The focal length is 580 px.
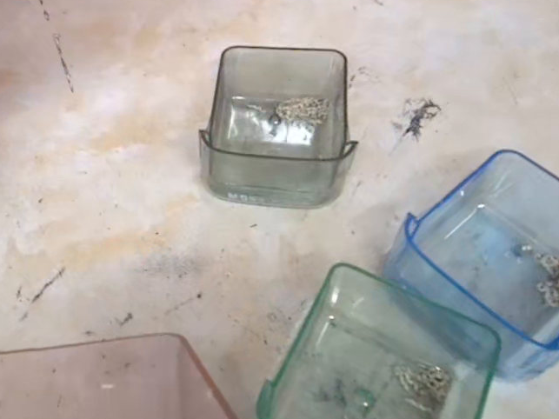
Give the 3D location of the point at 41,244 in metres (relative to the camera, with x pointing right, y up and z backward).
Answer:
(-0.099, -0.013, -0.229)

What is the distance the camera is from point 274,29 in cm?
30.8

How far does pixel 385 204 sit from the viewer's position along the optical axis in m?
0.259

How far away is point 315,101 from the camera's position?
0.266 metres

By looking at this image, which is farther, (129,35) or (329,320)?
(129,35)

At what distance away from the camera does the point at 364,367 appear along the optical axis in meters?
0.220

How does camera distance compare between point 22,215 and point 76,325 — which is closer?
point 76,325

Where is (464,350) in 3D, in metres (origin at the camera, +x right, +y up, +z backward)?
(0.057, -0.044, -0.221)

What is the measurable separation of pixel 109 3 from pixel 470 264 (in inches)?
8.29

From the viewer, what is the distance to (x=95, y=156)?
0.256 metres

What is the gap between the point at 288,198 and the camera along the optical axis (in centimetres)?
24.4

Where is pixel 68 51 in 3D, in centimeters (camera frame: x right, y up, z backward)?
(-10.8, 7.7, -29.0)

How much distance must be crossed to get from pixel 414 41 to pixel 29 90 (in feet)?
0.605

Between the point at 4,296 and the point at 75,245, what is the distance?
35mm

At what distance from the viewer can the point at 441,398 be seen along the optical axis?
0.217m

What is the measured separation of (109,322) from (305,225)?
8.7 cm

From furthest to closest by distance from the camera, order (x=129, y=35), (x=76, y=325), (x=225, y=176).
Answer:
(x=129, y=35) > (x=225, y=176) > (x=76, y=325)

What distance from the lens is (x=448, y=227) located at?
25.5 centimetres

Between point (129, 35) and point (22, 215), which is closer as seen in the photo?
point (22, 215)

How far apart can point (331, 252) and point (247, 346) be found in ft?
0.164

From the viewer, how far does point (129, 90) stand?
0.917 feet

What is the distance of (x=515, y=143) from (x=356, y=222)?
74mm

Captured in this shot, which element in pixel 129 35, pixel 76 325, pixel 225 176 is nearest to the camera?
pixel 76 325
